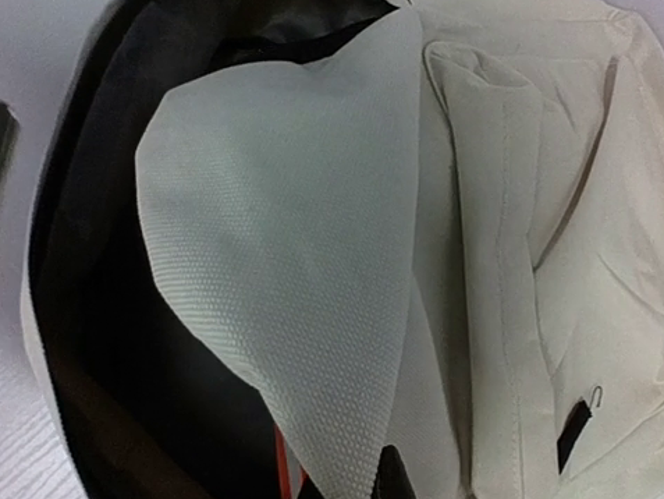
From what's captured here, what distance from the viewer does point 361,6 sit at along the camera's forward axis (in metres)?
0.226

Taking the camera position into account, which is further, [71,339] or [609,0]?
[609,0]

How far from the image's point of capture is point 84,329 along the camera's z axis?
16.1 centimetres

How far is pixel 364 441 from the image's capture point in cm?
7.9

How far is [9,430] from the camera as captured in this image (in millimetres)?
216

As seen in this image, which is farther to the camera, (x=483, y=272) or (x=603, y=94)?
(x=603, y=94)

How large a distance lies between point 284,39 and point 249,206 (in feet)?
0.432

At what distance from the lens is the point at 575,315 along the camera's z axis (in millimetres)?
218

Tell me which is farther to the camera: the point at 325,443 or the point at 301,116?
the point at 301,116

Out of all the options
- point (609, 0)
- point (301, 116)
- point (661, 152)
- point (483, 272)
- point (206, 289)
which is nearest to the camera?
point (206, 289)

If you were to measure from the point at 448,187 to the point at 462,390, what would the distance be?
0.304ft

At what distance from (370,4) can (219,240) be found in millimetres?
179

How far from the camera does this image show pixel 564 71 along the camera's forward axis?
0.244 meters

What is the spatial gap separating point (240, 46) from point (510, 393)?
19.6cm

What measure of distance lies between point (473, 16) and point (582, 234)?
0.140 m

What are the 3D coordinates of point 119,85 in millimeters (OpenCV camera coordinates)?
(-78, -58, 155)

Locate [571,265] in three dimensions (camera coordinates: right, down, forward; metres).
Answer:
(0.118, 0.009, 0.217)

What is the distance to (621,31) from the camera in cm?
25.9

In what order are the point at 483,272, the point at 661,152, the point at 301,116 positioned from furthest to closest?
1. the point at 661,152
2. the point at 483,272
3. the point at 301,116

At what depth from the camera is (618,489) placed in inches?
9.21

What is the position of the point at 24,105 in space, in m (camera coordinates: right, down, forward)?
(-0.179, -0.079, 0.230)

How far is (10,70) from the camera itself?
22.8 cm

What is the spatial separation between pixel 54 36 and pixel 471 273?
267mm
